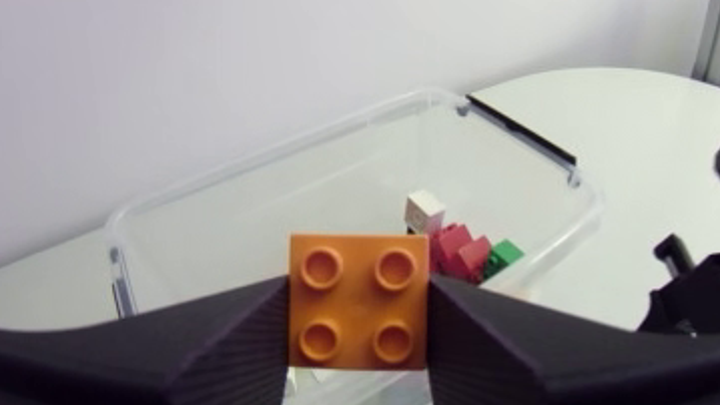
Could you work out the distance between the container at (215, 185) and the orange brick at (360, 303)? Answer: About 0.228 m, straight-line.
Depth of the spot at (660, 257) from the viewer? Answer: Depth: 0.267 m.
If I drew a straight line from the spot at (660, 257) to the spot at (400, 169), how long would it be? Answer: Roughly 0.223 m in a straight line.
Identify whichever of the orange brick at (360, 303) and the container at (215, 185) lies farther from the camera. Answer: The container, by depth.
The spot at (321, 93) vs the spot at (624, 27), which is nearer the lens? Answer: The spot at (321, 93) sits closer.
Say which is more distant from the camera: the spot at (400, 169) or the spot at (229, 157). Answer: I think the spot at (229, 157).
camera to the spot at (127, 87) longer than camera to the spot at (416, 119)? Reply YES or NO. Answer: YES
